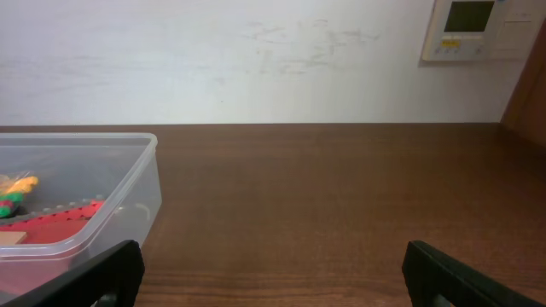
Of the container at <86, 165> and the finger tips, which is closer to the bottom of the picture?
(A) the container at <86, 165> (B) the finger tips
B
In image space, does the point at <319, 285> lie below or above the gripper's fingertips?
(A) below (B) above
A
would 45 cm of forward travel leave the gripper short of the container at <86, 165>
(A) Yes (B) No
B
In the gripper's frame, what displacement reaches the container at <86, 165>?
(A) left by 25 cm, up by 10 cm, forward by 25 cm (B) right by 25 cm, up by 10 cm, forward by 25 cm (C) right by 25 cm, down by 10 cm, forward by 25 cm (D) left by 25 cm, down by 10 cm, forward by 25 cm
D
